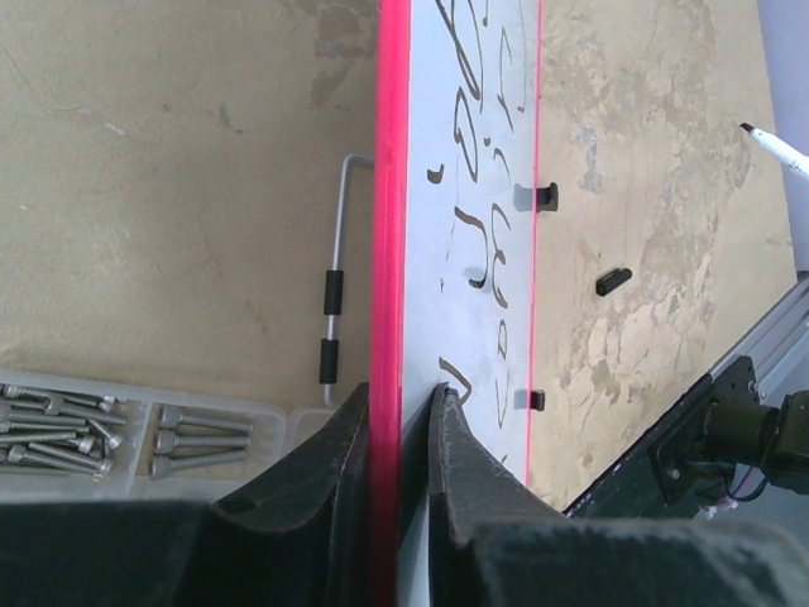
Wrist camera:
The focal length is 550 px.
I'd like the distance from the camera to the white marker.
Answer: 11in
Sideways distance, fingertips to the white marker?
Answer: 8in right
